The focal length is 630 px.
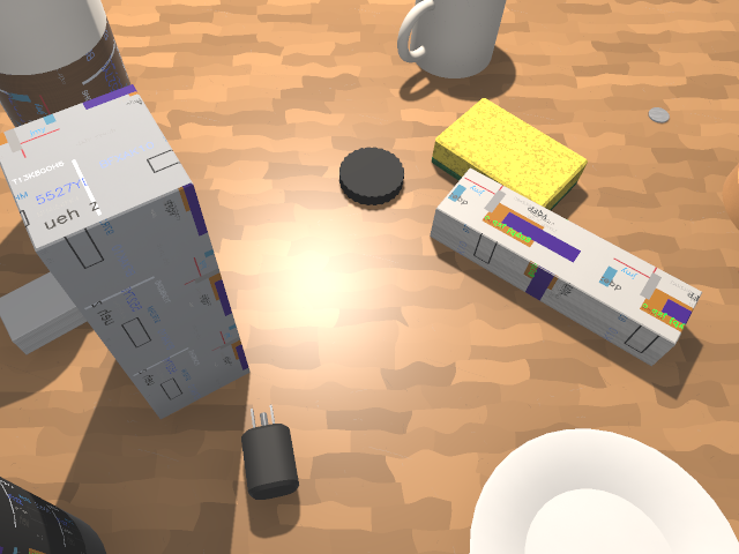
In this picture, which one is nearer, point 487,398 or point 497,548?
point 497,548

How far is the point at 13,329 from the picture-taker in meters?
0.43

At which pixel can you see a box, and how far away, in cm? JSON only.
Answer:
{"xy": [127, 244], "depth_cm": 27.2}

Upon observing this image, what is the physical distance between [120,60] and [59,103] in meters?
0.06

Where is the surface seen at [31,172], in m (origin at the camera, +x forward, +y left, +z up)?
(0.265, 0.147, 0.045)

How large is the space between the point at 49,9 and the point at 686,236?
49.2 centimetres

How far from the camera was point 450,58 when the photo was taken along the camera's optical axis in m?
0.59

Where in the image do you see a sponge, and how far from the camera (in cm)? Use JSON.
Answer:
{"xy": [508, 154], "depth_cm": 52.6}

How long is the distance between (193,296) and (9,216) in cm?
27.7

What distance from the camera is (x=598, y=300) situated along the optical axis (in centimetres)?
44.7

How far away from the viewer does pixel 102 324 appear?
306mm

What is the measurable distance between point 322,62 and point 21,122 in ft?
0.98

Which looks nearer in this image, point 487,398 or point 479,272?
point 487,398

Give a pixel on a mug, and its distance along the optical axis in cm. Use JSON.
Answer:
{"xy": [450, 36], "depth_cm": 57.4}

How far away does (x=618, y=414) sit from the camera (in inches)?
17.49

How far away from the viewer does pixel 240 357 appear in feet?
1.38

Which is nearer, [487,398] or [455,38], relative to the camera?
[487,398]

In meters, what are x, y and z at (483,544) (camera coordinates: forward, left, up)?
(0.382, -0.068, -0.162)

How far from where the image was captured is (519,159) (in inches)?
20.58

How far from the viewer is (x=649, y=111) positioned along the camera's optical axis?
598 mm
